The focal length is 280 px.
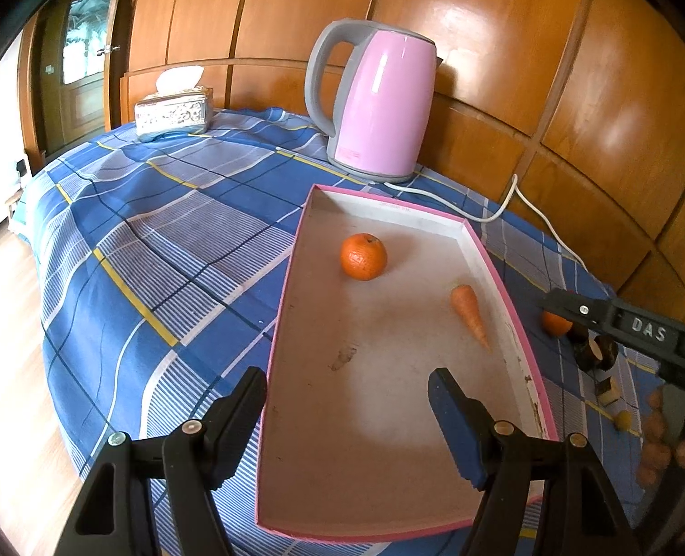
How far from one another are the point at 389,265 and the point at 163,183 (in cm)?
32.3

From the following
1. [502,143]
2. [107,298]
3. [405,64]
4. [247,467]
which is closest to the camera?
[247,467]

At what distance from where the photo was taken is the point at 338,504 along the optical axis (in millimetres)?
111

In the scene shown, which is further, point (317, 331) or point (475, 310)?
point (475, 310)

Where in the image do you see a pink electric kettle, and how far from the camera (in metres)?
(379, 102), 0.324 metres

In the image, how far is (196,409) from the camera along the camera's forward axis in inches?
5.35

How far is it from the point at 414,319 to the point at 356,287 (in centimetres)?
5.4

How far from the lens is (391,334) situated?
0.20m

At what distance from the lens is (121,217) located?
0.24 metres

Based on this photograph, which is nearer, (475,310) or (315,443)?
(315,443)

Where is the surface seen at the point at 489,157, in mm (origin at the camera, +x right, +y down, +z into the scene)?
(290, -244, 460)

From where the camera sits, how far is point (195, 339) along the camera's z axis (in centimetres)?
16.6

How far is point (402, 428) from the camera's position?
150mm

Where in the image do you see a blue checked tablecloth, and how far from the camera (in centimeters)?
[167, 233], 23.9 centimeters

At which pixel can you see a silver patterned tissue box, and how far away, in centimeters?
[174,112], 43.1 centimeters

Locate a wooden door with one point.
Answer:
(84, 71)

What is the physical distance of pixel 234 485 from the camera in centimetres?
11.5

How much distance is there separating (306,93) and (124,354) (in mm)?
372

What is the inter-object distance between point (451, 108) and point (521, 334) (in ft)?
1.51

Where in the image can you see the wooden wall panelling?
(552, 62)

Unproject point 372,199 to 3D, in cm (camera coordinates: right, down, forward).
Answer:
(3.3, -8.8, 30.2)

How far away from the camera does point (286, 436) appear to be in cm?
13.5
